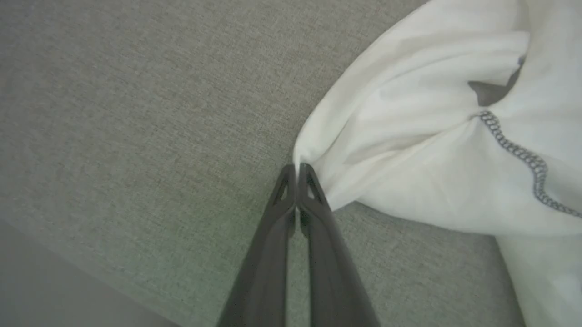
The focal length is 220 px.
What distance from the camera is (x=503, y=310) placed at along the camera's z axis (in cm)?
11.8

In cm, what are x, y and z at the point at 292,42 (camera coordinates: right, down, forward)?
(0.2, -7.3, 14.4)

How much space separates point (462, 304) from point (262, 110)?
0.160 m

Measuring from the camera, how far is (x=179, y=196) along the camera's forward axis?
12.8 centimetres

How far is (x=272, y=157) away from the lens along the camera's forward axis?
0.129m

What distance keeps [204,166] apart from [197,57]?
0.068 meters

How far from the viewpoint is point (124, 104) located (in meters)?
0.134

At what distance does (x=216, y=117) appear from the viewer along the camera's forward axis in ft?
0.435

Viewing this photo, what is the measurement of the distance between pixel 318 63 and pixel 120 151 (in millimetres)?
130

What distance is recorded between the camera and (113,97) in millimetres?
134

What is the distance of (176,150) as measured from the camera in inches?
5.12

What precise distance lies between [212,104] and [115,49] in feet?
0.242

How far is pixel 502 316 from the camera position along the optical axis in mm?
118

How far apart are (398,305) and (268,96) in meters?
0.141

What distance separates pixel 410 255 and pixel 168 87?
0.173m

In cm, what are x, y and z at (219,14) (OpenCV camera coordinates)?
(-4.5, -9.3, 14.6)

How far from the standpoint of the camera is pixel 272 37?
0.144 m

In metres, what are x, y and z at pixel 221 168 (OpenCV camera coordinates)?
(-0.039, 0.008, 0.130)
